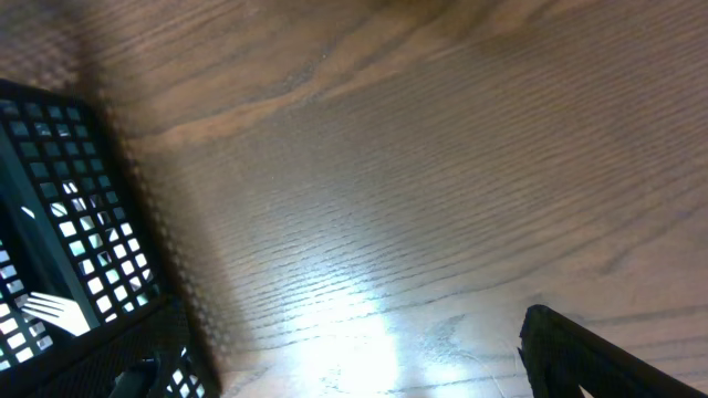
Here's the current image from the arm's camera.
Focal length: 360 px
The separation between the fingertips and the fork measures 292 millimetres.
Horizontally, the black basket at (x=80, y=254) is offset from the gripper to the left.
